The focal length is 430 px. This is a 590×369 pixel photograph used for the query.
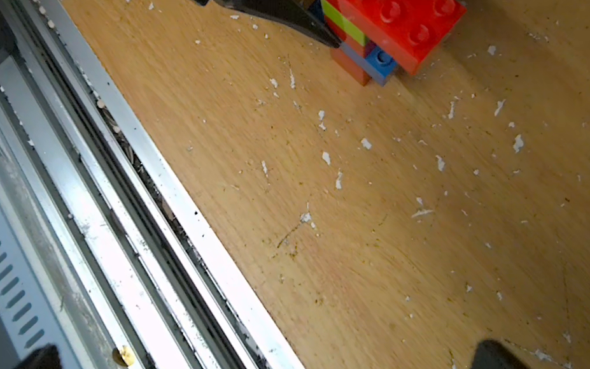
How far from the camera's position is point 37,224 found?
33.4cm

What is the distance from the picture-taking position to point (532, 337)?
0.937 feet

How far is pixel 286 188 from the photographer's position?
31.2cm

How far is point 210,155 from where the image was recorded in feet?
1.06

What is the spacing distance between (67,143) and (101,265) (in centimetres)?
10.0

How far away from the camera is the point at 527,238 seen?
288 millimetres

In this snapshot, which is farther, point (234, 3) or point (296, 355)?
point (296, 355)

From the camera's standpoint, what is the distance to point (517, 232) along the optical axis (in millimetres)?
289

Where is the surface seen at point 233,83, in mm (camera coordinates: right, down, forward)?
(-48, -74, 323)

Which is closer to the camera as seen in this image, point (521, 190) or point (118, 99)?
point (521, 190)

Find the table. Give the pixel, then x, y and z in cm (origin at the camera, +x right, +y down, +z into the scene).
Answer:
(563,209), at (16.4, 1.2, 28.6)

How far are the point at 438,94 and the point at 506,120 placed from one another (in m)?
0.04

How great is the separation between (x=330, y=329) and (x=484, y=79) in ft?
0.62

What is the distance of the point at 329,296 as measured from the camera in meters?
0.30

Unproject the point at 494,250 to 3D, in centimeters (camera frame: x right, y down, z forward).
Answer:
(12.4, 3.6, 29.1)

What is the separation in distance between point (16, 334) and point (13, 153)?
13.5cm

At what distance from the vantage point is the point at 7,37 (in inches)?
13.61

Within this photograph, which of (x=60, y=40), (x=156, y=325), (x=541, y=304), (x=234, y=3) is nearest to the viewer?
(x=234, y=3)
